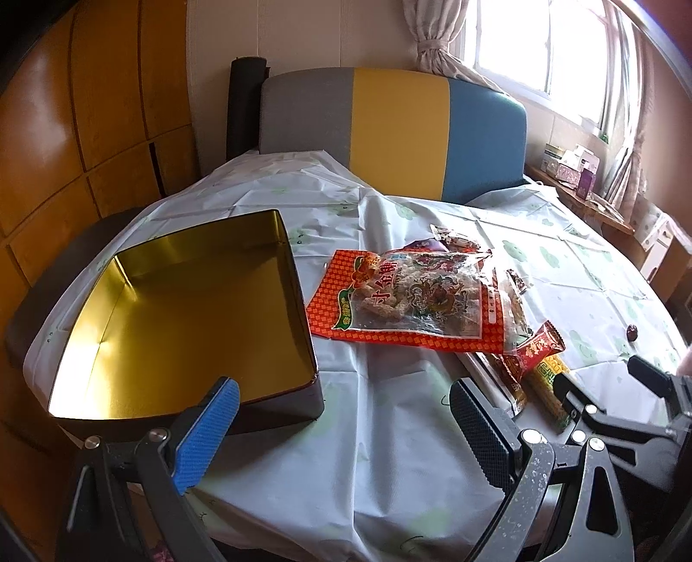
### How much further away from here is pixel (498, 254) than the large red bag at pixel (411, 298), in inches?
approximately 4.9 inches

### Measure the straight-line distance from the empty gold-lined tin box at pixel (181, 320) to the large red bag at pixel (411, 298). Measure in inches.
approximately 9.7 inches

### Which of the two, the empty gold-lined tin box at pixel (181, 320) or pixel (198, 114), is further from the camera?
pixel (198, 114)

### pixel (142, 305) further from lens than pixel (222, 396)
yes

